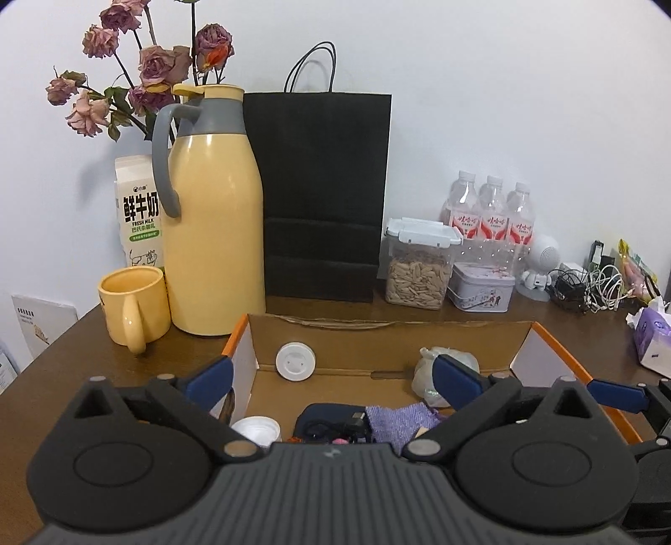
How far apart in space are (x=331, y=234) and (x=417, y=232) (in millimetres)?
128

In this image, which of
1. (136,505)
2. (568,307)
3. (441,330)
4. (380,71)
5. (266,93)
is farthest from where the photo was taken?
(568,307)

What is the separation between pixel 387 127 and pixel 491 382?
0.397 m

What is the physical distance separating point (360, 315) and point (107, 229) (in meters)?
0.606

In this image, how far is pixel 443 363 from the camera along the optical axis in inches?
4.95

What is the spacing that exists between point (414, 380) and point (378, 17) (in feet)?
1.967

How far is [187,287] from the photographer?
351 millimetres

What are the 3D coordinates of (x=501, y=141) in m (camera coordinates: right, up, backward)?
(0.328, 0.271, -0.505)

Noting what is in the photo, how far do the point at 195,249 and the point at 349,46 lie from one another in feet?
1.466

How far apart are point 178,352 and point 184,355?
0.012 metres

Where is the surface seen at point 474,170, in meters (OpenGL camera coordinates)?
(0.270, 0.210, -0.531)

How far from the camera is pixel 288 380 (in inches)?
12.24

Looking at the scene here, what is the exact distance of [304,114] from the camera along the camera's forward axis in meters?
0.414

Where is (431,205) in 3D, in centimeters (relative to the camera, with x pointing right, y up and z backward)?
(18.5, 14.2, -56.1)

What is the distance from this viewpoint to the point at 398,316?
0.468m

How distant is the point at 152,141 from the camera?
0.838 feet

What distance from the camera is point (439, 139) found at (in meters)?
0.513

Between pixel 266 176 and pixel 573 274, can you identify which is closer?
pixel 266 176

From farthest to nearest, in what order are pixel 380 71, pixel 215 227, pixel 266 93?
pixel 380 71, pixel 266 93, pixel 215 227

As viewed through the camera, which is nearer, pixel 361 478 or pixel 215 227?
pixel 361 478

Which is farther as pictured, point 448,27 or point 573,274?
point 573,274

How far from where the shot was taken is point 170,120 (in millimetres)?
253

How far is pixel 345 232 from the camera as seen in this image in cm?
46.9
